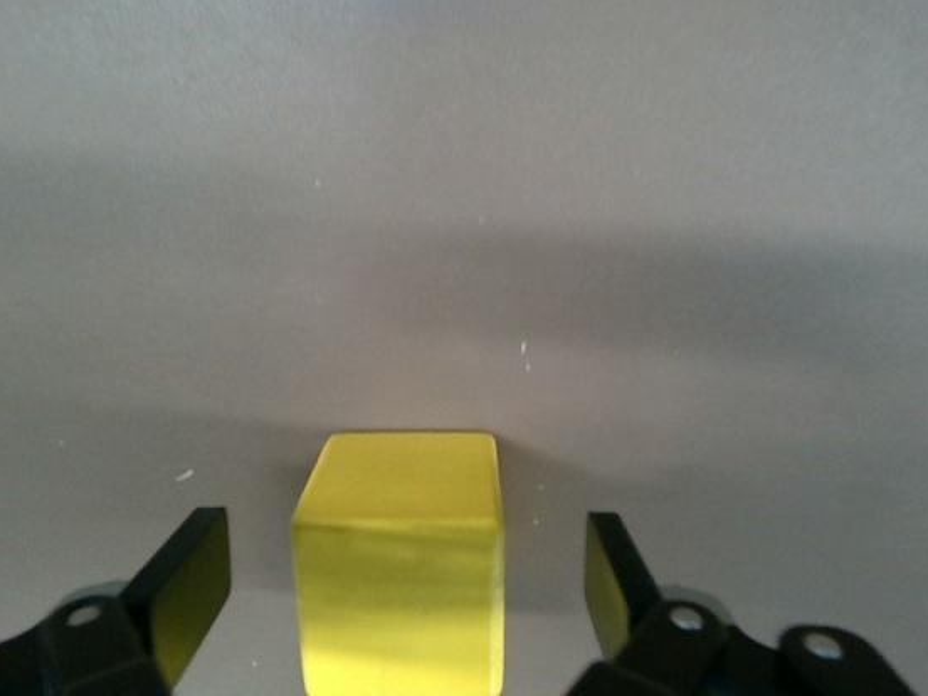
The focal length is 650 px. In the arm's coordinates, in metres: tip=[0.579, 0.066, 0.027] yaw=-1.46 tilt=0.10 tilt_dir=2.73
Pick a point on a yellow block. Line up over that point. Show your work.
Yellow block: pixel (400, 562)
Spot straight below the gripper: (413, 531)
Gap right in the picture ≈ -0.002 m
Gap up in the picture ≈ 0.001 m
Picture right, in the arm's axes = (cos(yaw), sin(yaw)) = (cos(-1.46), sin(-1.46)) = (0.111, -0.994)
Picture up, in the arm's axes = (-sin(yaw), cos(yaw)) = (0.994, 0.111)
Move = gap right * picture right + gap up * picture up = -0.002 * (0.111, -0.994) + 0.001 * (0.994, 0.111) = (0.001, 0.002) m
Goal = tip + move = (0.579, 0.066) + (0.001, 0.002) = (0.580, 0.068) m
Length of the move = sqrt(0.001^2 + 0.002^2) = 0.002 m
Lined up before the move (within 0.02 m)? 0.002 < 0.02, so yes
